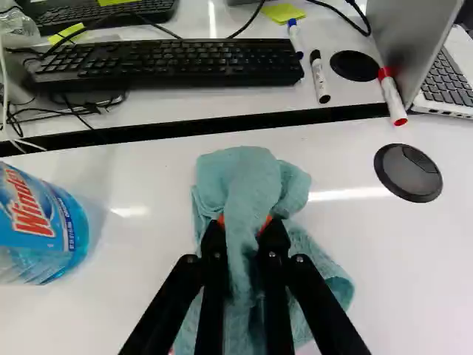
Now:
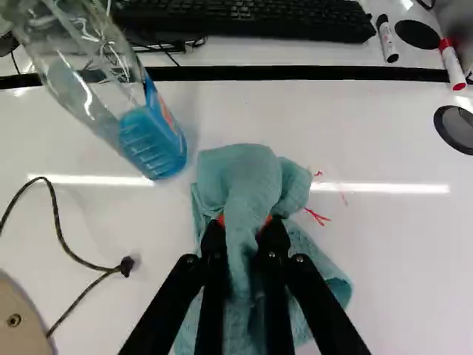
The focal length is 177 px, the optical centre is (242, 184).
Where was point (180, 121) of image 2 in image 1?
[86, 197]
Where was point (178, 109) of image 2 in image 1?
[86, 182]
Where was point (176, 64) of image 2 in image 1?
[89, 128]
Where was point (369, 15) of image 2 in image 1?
[300, 53]
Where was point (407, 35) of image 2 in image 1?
[343, 69]
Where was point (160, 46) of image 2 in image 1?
[72, 109]
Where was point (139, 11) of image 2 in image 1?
[49, 75]
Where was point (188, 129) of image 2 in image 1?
[93, 206]
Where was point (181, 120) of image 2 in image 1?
[87, 195]
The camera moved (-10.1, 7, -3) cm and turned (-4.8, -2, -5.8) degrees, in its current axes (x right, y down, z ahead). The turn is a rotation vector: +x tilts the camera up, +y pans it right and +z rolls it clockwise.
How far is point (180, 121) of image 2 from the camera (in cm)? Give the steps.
In image 1: (86, 197)
Lens distortion: small
Corrected for the turn = (86, 197) rotated by (4.8, 2, 5.8) degrees = (97, 167)
Disparity in x = 97 - 180 = -83 px
Pixels from centre = 97 - 242 = -145 px
Depth = (focal length * move right - pixels from centre * move ahead) / disparity = (177 * (-10.1) - (-145) * (-3)) / (-83) = (-1787.7 - 435) / (-83) = -2222.7 / (-83) = 26.8 cm
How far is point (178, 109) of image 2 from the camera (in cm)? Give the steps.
In image 1: (86, 182)
Lens distortion: small
Corrected for the turn = (86, 182) rotated by (4.8, 2, 5.8) degrees = (97, 152)
Disparity in x = 97 - 178 = -81 px
Pixels from centre = 97 - 242 = -145 px
Depth = (focal length * move right - pixels from centre * move ahead) / disparity = (177 * (-10.1) - (-145) * (-3)) / (-81) = (-1787.7 - 435) / (-81) = -2222.7 / (-81) = 27.4 cm
